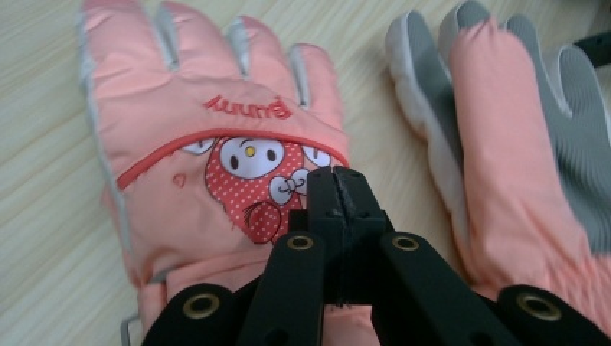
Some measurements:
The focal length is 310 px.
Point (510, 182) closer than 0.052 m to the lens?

No

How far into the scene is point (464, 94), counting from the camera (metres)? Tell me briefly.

Along the camera's viewing axis, point (464, 94) is 0.130 m out.

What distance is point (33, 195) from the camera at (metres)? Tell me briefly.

Relative to the camera, point (33, 195) sits at a depth of 0.137 m.

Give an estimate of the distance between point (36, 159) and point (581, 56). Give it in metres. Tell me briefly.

The distance separating point (36, 159) and point (581, 56) is roughly 0.287 m.

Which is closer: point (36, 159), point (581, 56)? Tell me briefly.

Between point (581, 56) and point (36, 159), the nearer to the camera turns out to be point (36, 159).

